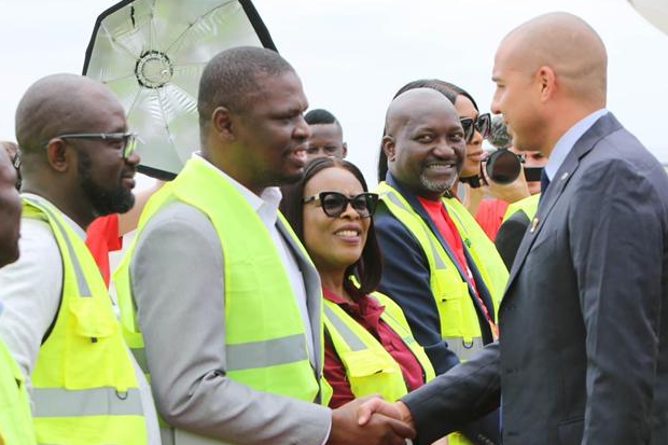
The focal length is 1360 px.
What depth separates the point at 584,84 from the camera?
3317 millimetres

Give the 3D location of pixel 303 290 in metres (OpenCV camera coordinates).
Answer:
(-0.08, 0.18, 3.57)

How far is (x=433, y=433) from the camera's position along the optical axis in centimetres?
373

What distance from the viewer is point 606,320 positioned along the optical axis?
2866 mm

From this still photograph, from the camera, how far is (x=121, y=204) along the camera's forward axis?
10.7ft

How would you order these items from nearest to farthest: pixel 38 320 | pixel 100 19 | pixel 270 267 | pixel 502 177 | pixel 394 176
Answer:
pixel 38 320 → pixel 270 267 → pixel 100 19 → pixel 394 176 → pixel 502 177

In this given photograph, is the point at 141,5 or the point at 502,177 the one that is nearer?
the point at 141,5

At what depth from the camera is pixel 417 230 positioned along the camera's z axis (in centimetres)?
465

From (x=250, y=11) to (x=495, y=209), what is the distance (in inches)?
105

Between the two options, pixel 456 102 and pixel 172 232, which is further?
pixel 456 102

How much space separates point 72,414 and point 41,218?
436mm

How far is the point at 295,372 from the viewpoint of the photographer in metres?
3.38

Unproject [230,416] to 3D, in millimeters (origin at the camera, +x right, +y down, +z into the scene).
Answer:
(-242, 453, 3188)

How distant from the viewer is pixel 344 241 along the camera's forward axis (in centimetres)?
405

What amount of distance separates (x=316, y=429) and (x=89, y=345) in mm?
665

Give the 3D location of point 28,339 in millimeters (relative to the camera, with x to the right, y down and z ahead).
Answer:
(-613, 236, 2765)

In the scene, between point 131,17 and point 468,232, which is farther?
point 468,232

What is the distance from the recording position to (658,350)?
301cm

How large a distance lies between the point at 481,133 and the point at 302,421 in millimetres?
2723

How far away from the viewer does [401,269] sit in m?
4.57

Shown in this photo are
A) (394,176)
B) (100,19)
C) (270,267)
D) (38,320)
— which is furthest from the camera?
(394,176)

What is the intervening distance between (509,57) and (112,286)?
1.25 meters

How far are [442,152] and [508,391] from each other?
70.8 inches
